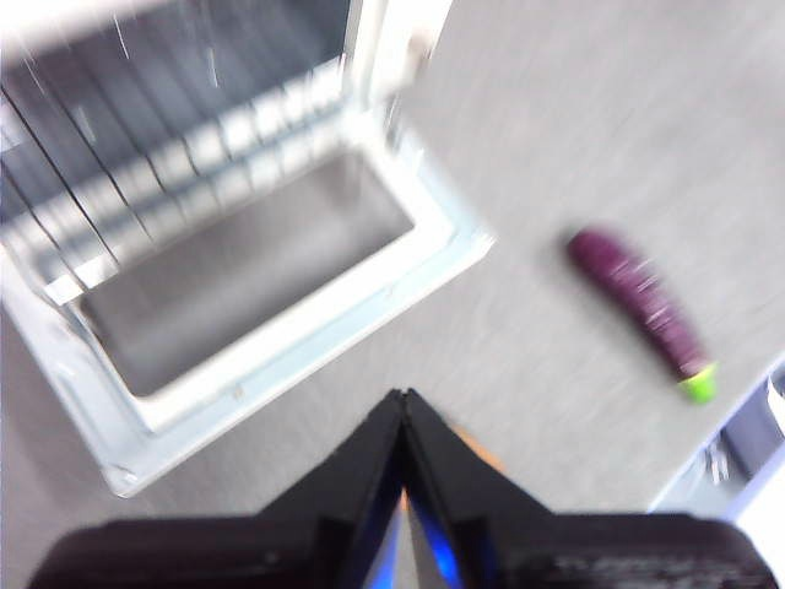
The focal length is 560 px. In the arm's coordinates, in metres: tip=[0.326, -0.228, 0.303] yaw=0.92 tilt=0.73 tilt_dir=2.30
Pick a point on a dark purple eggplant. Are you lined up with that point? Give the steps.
Dark purple eggplant: at (638, 308)
Spot straight below the gripper: (335, 479)
Error right in the image: about 0.239 m
Error up in the image: about 0.132 m
Image right, in the arm's axes = (cos(yaw), sin(yaw)) = (cos(0.92), sin(0.92)) = (0.606, 0.796)
Image up, in the arm's axes = (-sin(yaw), cos(yaw)) = (-0.796, 0.606)
Move = error right * image right + error up * image up = 0.239 * (0.606, 0.796) + 0.132 * (-0.796, 0.606) = (0.040, 0.270) m
New position = tip + move = (0.326, -0.228) + (0.040, 0.270) = (0.366, 0.042) m
Length of the move = sqrt(0.040^2 + 0.270^2) = 0.273 m
Lined up (within 0.02 m)? 0.273 >= 0.02, so no
